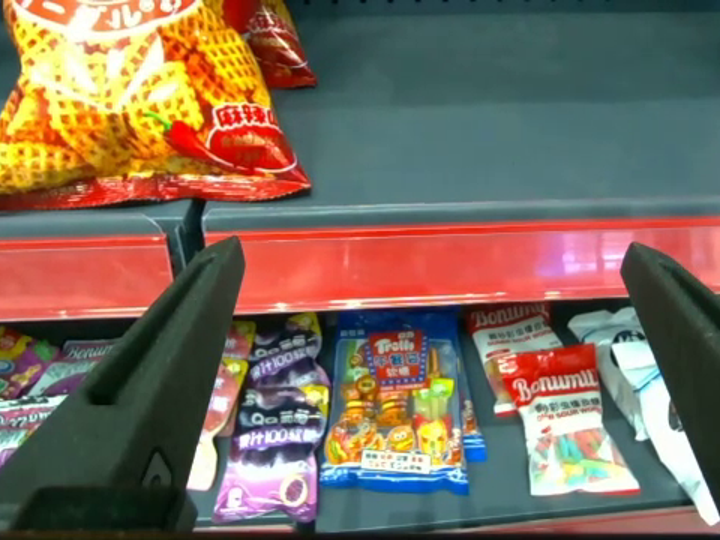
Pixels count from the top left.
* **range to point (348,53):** 35 centimetres.
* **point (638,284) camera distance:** 11 centimetres.
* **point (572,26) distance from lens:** 39 centimetres.
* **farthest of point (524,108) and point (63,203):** Point (524,108).
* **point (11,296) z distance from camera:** 24 centimetres.
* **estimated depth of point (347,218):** 22 centimetres.
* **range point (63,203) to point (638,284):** 24 centimetres.
